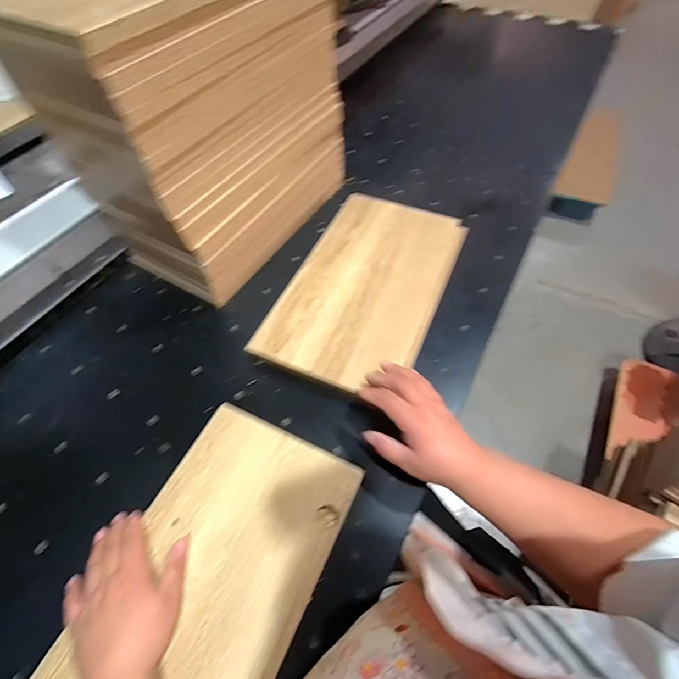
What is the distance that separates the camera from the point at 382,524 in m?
0.415

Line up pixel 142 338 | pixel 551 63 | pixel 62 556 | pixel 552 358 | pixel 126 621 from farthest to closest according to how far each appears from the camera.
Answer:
pixel 552 358, pixel 551 63, pixel 142 338, pixel 62 556, pixel 126 621

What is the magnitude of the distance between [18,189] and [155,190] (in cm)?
37.5

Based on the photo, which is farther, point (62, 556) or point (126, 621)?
point (62, 556)

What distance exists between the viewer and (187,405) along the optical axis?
0.497 m

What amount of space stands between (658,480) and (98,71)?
3.492 ft

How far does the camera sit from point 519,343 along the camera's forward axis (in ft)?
4.962

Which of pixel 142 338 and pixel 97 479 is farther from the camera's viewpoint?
pixel 142 338

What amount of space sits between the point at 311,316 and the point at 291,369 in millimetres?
87

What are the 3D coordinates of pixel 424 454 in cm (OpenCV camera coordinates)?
(8.4, 11.3, 36.4)

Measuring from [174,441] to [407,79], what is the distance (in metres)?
1.026

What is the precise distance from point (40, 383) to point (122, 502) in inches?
9.12

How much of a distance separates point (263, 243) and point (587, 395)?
143.8cm

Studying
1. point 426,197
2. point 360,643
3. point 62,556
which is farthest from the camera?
point 426,197

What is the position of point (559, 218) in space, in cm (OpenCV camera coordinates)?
(120.9, -66.6, 204.3)

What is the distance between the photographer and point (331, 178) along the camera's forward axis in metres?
0.689

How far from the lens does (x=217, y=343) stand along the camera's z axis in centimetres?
54.5

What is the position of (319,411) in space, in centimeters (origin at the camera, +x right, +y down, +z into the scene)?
(-2.6, 9.3, 48.1)

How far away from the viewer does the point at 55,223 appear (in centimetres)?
52.9

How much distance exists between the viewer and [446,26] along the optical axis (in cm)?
116.4

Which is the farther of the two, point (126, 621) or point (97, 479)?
point (97, 479)

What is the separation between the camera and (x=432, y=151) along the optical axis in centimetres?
79.0

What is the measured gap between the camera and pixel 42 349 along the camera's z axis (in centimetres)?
54.5
